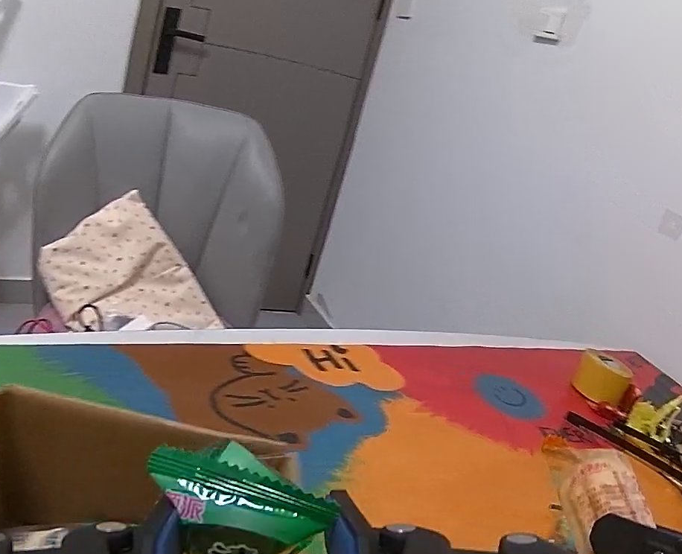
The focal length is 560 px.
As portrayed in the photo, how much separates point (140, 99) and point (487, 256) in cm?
95.2

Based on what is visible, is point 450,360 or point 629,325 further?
point 629,325

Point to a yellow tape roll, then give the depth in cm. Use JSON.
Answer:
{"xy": [602, 375], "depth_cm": 68.1}

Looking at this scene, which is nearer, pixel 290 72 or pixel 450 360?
pixel 450 360

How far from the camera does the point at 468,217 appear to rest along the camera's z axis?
5.114 ft

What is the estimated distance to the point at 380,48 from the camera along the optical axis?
78.81 inches

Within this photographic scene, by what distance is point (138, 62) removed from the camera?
1.658 meters

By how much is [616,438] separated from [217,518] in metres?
0.609

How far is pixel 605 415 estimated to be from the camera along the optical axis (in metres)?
0.659

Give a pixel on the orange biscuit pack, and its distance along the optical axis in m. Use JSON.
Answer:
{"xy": [606, 493], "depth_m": 0.213}

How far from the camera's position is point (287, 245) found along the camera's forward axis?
2217 mm

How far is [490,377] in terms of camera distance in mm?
657

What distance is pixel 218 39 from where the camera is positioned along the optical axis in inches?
68.96

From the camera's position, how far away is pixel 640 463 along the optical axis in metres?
0.577

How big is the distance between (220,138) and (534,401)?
755 millimetres

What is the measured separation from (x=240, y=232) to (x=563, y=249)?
0.750 metres

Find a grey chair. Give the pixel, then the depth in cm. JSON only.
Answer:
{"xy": [159, 202], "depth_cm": 104.2}

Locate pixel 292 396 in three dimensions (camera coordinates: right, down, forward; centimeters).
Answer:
(-4.3, 10.7, 49.2)

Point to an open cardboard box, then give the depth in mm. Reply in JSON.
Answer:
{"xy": [40, 448], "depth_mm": 242}

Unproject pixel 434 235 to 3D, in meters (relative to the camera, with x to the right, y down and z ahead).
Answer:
(0.284, -0.130, 1.679)

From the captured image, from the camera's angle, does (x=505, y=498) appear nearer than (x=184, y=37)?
Yes

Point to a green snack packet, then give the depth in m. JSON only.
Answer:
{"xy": [241, 515], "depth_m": 0.121}
